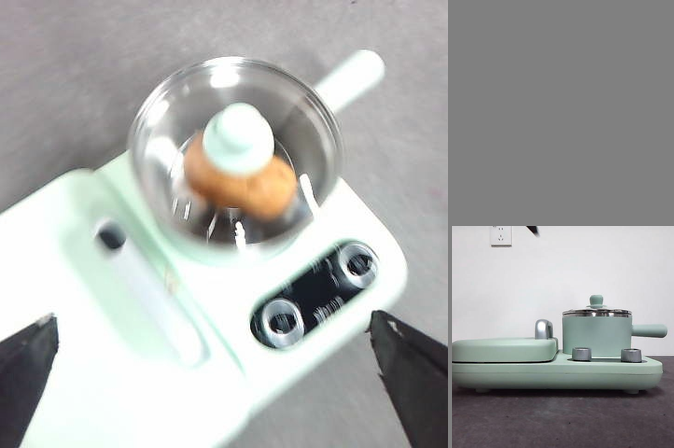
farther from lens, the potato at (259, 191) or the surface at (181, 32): The surface at (181, 32)
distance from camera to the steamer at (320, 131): 31.5 cm
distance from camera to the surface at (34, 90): 48.4 cm
